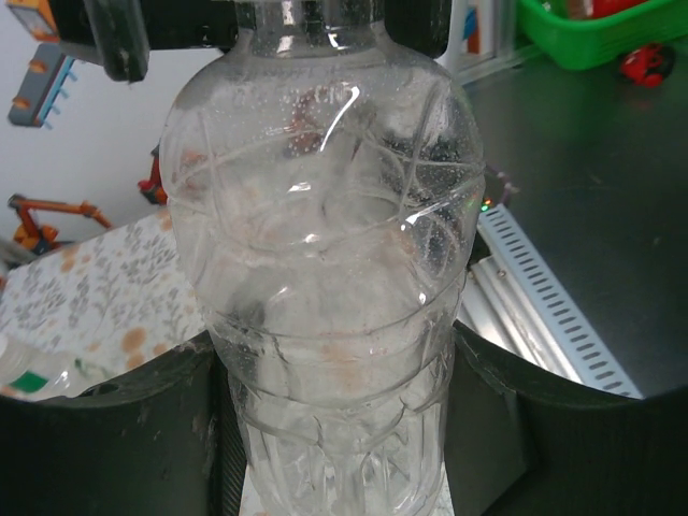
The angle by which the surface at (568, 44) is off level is 72°.
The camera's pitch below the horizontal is 52°.
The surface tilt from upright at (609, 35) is 15°.
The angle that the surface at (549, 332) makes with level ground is 0°.
